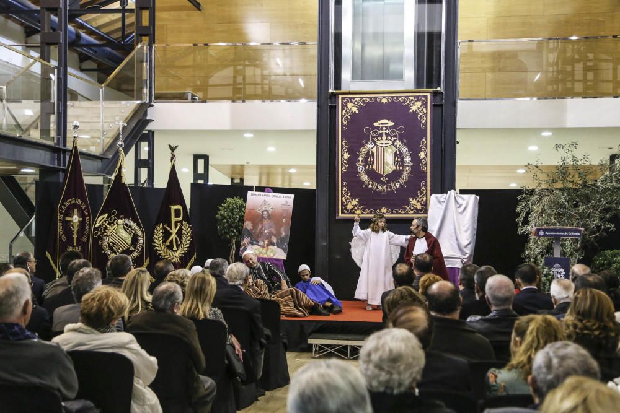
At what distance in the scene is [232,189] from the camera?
36.4ft

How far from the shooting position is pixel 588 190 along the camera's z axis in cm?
889

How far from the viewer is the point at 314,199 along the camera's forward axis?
448 inches

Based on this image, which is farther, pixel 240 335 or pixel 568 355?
pixel 240 335

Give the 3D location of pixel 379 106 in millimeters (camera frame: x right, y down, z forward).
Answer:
(1005, -1448, 9883)

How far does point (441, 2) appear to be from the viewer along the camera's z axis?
1001cm

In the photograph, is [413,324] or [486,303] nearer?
[413,324]

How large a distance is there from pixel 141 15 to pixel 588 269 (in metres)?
9.15

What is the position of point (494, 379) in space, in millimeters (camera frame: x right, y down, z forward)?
(714, 672, 2656)

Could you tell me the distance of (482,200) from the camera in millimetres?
10492

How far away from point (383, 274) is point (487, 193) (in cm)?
253

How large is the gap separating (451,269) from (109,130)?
5712 mm

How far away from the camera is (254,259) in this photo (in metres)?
7.85

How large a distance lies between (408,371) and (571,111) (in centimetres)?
892

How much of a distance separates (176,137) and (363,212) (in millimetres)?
4034

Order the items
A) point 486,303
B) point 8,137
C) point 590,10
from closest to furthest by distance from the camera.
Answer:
point 486,303, point 8,137, point 590,10

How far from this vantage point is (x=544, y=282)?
7.98 m

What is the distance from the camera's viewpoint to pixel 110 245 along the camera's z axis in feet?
29.5

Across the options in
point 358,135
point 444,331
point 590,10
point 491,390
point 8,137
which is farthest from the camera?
point 590,10

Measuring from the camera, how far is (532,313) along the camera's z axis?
4.83 metres

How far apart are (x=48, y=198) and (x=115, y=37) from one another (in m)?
10.6

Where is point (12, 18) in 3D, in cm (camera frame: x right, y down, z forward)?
(-639, -404, 1473)

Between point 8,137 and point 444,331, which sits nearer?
point 444,331
